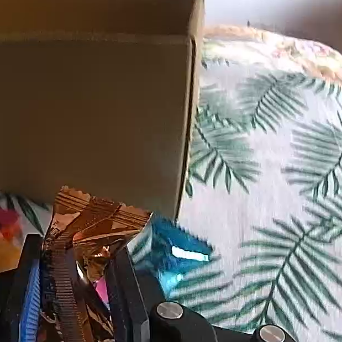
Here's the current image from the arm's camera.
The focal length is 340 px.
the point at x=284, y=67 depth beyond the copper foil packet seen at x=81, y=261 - 95 cm
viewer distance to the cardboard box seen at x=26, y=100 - 17 cm
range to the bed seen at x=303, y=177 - 27 cm
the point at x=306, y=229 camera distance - 23 cm
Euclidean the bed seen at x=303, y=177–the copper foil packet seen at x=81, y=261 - 22 cm
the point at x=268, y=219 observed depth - 23 cm
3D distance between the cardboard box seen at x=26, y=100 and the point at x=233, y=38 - 116 cm
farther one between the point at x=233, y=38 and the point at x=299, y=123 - the point at x=233, y=38
